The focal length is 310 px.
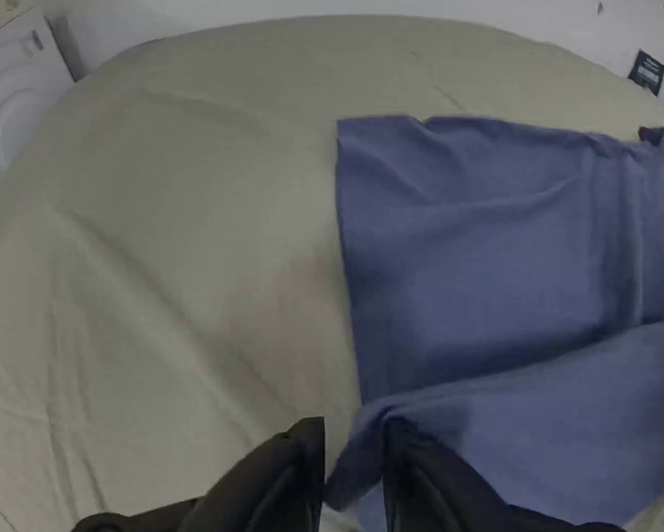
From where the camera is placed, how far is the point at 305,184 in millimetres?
230

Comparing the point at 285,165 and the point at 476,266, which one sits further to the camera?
the point at 285,165

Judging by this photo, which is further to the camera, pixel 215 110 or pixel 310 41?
pixel 310 41

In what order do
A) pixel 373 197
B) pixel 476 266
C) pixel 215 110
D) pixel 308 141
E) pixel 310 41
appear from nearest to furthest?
pixel 476 266, pixel 373 197, pixel 308 141, pixel 215 110, pixel 310 41

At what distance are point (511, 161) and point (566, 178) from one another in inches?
2.34

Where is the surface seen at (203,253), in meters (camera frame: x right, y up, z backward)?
(-0.089, 0.010, -0.203)

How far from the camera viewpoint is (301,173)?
0.237 meters

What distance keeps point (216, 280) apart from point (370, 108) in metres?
0.227

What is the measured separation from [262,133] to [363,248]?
16.4 centimetres

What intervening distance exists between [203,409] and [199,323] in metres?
0.052

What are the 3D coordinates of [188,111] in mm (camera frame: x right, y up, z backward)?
(-174, 187, -317)

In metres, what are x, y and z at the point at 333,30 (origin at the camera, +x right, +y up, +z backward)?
(-0.008, 0.454, -0.481)

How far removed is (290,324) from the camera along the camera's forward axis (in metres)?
0.173

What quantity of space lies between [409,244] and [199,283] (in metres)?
0.139

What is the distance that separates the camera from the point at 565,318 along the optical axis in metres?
0.165

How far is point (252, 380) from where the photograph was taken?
0.157m

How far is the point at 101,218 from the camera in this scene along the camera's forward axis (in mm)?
235

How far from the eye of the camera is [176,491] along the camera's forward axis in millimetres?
126

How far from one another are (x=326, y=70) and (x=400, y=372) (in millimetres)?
373

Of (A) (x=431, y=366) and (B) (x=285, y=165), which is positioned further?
(B) (x=285, y=165)

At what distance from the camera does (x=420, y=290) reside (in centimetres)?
17.9

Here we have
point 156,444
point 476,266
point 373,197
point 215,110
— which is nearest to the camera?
point 156,444

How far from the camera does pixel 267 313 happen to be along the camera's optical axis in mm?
177
